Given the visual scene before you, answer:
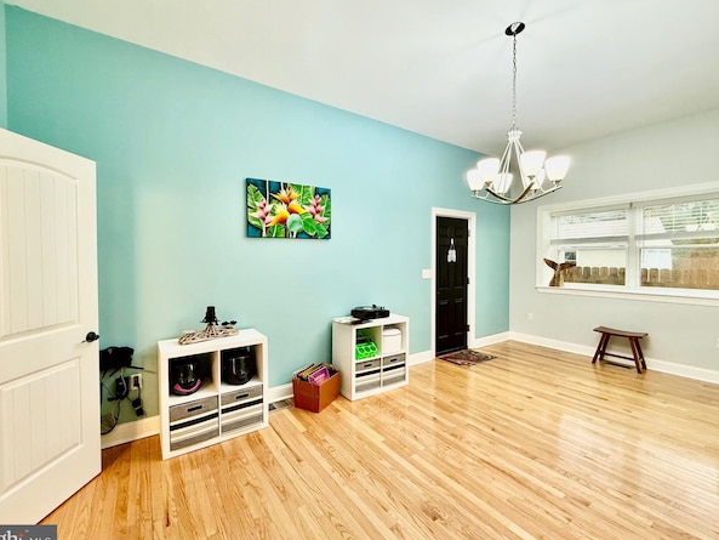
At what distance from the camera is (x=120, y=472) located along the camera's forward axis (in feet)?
5.97

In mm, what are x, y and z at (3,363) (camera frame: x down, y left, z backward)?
(421, 1615, -1298)

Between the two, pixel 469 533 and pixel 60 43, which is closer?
pixel 469 533

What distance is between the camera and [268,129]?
265 cm

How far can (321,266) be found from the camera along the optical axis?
3006 millimetres

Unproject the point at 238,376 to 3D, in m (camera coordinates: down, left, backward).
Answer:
(0.82, 0.93, -2.26)

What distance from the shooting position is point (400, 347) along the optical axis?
10.4 feet

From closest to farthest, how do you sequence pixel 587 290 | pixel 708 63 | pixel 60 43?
pixel 60 43 → pixel 708 63 → pixel 587 290

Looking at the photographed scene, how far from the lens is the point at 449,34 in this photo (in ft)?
6.82

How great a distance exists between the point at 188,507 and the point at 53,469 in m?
0.73

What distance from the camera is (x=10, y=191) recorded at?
133cm

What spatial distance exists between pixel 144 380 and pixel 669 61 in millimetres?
4766

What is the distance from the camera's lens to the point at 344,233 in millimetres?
3148

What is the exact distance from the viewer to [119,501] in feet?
5.25

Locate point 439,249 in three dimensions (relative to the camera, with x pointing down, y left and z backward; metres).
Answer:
(-0.28, -1.07, -4.04)

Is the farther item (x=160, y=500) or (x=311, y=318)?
(x=311, y=318)

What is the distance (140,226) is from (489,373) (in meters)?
3.76

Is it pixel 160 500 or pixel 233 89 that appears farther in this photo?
pixel 233 89

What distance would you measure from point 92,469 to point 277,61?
3.06 m

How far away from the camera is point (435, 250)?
3.96m

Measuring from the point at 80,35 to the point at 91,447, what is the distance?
8.80 feet

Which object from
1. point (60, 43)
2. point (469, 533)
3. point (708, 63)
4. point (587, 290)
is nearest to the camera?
point (469, 533)

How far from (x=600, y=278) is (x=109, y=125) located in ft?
18.6
